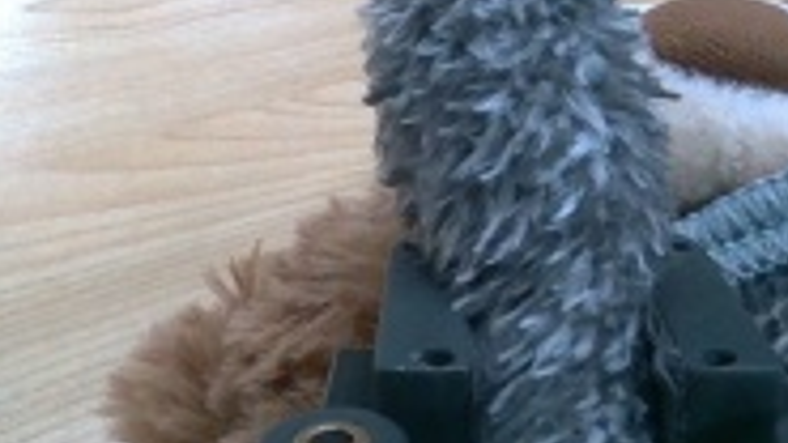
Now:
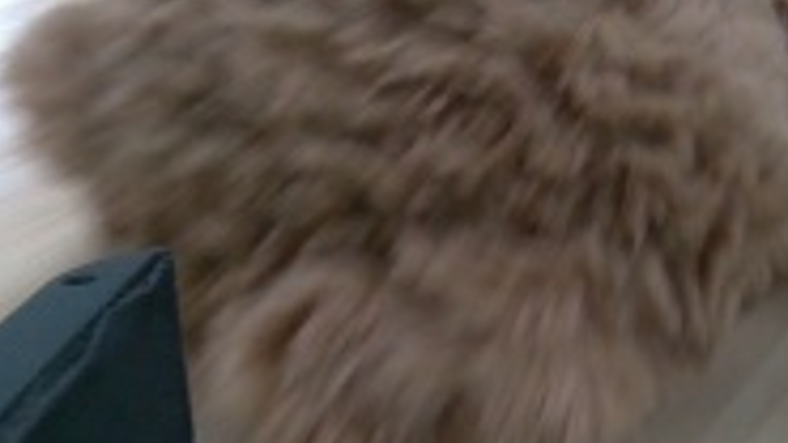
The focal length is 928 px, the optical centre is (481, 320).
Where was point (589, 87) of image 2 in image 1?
moved
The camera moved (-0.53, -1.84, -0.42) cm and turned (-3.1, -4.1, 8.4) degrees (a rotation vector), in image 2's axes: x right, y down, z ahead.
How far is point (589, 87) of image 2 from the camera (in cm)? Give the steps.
Match in image 1: it moved, so can't triangulate
Depth by eye ≈ 16.0 cm
